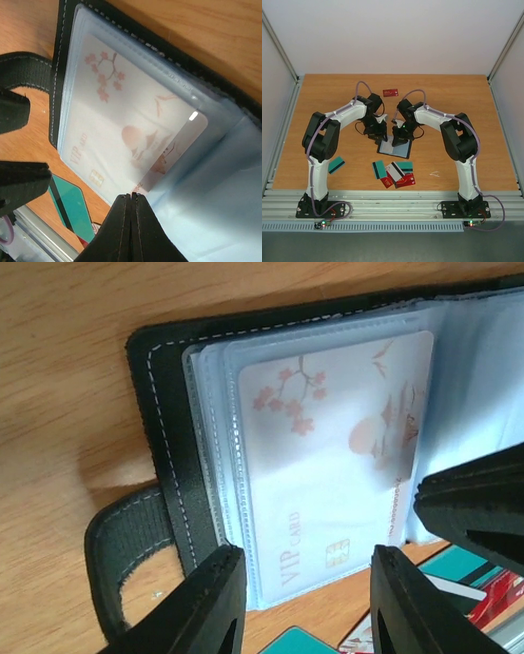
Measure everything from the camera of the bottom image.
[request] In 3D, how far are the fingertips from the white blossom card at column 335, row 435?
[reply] Around 0.04 m
